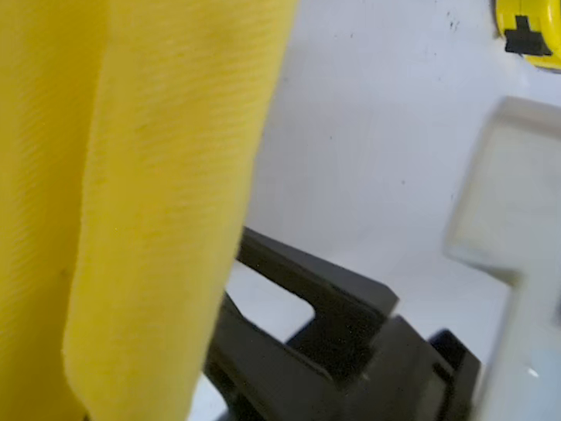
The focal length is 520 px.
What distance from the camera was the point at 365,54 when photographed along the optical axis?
0.833 feet

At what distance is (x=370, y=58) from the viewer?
10.09 inches

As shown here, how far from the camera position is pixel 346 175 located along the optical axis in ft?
0.895

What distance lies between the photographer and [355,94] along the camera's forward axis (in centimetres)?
25.8

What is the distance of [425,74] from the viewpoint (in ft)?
0.938

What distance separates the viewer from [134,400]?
7.6cm

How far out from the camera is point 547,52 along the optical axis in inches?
11.88

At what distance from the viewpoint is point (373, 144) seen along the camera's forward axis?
0.912ft

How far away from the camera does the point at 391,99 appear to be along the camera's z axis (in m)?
0.275
